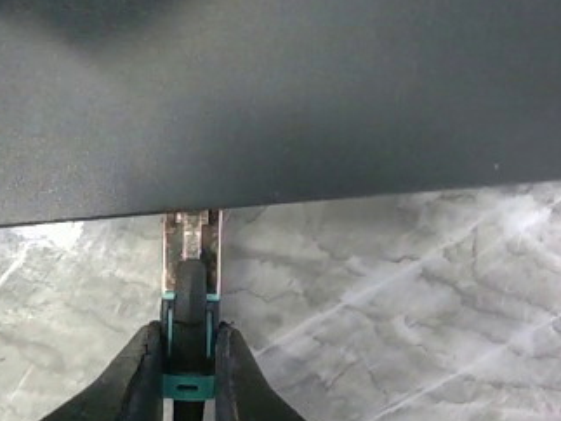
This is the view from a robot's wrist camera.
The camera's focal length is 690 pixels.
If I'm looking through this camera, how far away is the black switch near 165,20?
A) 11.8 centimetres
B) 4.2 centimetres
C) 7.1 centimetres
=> A)
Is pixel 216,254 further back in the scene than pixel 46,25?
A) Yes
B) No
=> A)
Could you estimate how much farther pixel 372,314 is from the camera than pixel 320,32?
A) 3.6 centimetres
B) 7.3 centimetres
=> A)
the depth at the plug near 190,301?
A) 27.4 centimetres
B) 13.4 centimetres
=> B)
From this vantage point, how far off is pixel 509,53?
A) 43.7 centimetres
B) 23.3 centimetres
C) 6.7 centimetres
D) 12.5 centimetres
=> D)
